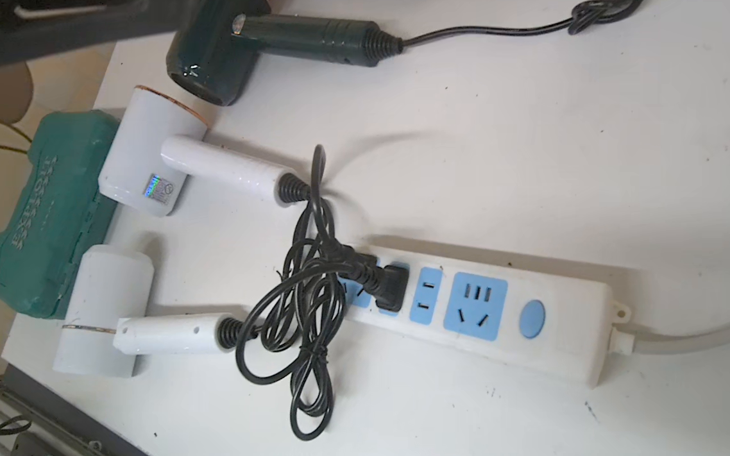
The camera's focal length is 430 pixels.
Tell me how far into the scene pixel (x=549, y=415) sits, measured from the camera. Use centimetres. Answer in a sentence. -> It's roughly 22.9 cm from the lens.
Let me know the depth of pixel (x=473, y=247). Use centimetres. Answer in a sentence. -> The depth is 28.5 cm.
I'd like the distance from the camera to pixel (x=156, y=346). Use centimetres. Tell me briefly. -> Close to 38.3 cm.
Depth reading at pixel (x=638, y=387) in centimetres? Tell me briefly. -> 21.2 cm from the camera.
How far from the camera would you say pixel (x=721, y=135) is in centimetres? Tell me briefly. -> Around 23.2 cm.
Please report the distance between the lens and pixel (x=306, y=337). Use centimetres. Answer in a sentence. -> It's about 29.9 cm away.
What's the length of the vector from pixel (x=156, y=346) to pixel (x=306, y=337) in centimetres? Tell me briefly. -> roughly 16.9 cm
